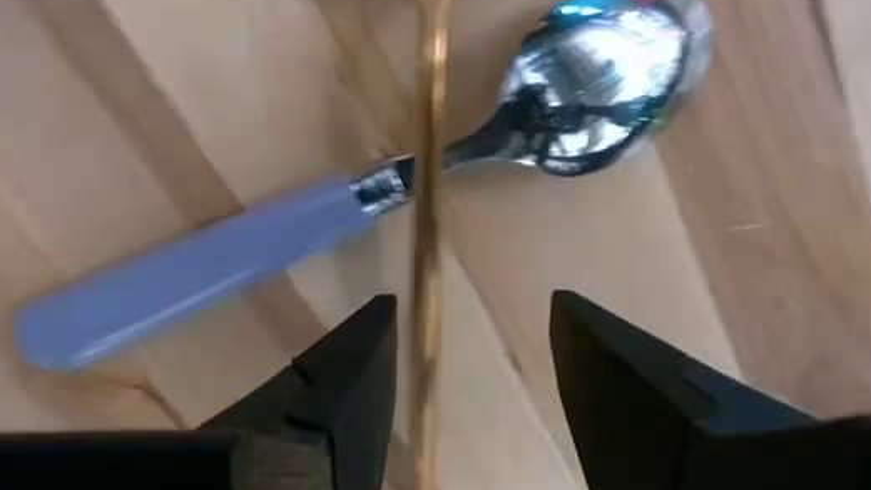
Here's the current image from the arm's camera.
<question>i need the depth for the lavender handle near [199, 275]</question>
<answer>11.5 cm</answer>
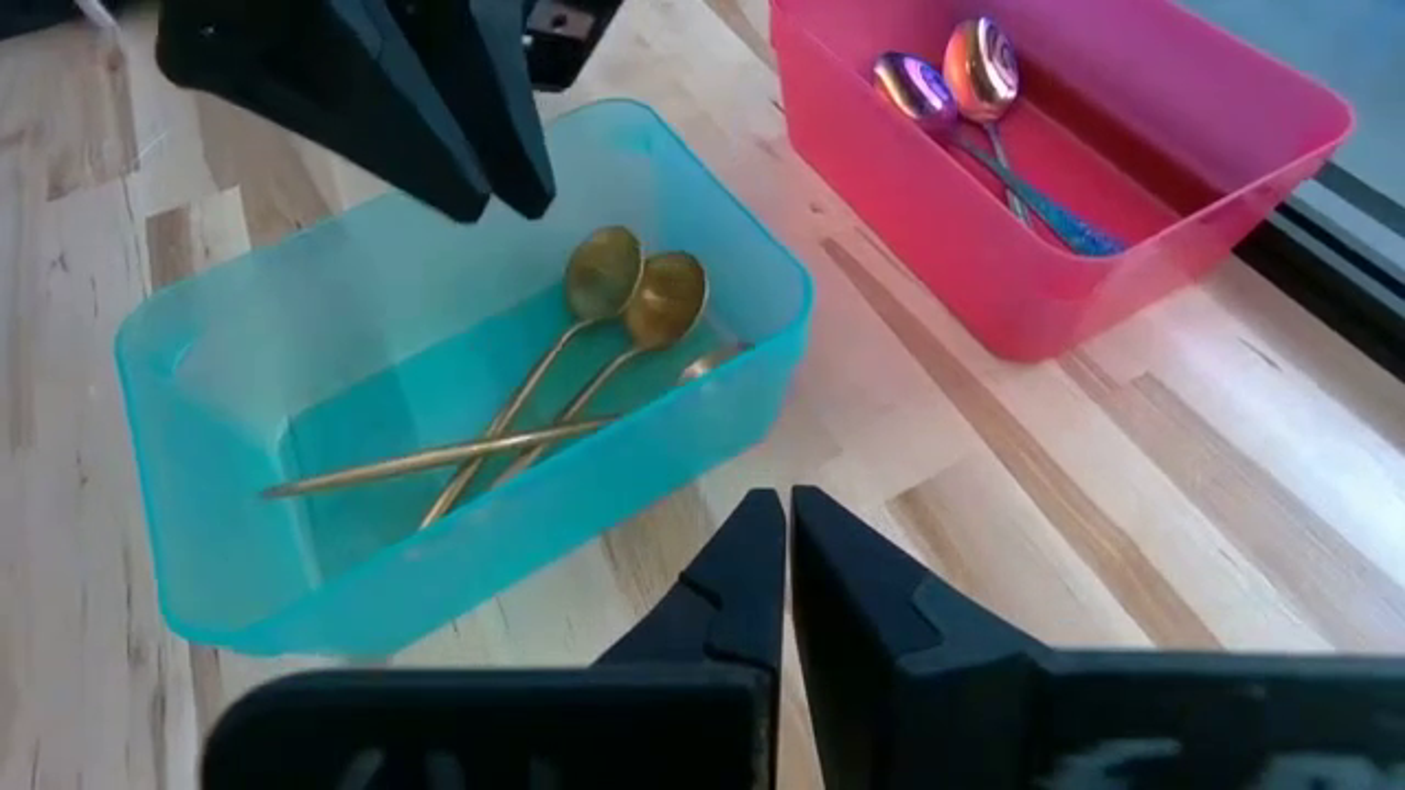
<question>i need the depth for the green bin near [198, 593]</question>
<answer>17.7 cm</answer>
